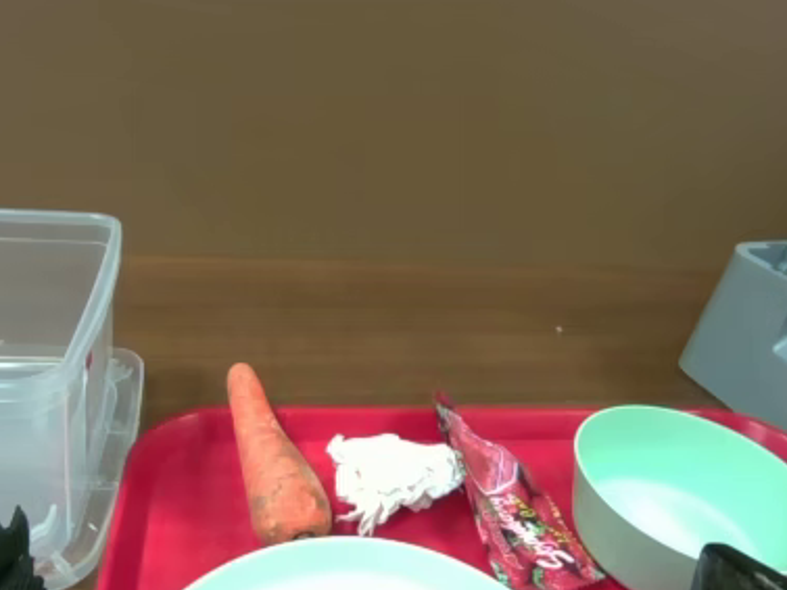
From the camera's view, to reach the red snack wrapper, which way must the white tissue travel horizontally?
right

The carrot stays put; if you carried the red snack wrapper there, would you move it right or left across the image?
left

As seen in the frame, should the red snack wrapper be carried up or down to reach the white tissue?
up

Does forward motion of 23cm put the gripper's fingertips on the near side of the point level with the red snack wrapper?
No

